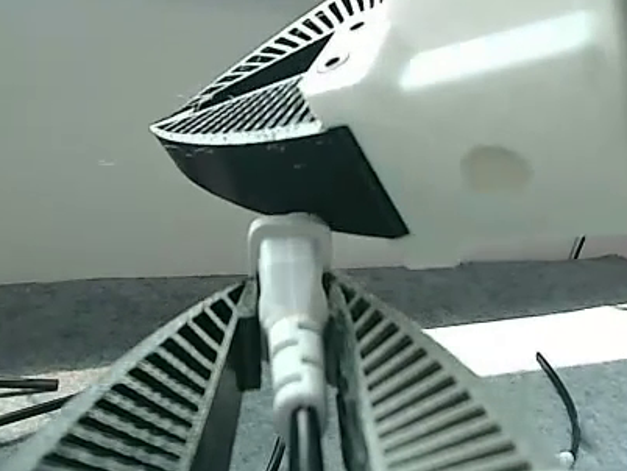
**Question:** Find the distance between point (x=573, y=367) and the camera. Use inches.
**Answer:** 22.4 in

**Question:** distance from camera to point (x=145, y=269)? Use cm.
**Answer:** 50.3 cm

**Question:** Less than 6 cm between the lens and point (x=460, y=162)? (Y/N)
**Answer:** N

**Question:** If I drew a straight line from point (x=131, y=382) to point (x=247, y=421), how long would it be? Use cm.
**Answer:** 32.4 cm

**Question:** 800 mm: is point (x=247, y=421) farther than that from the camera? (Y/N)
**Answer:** N

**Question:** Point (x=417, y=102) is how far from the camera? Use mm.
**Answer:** 119 mm

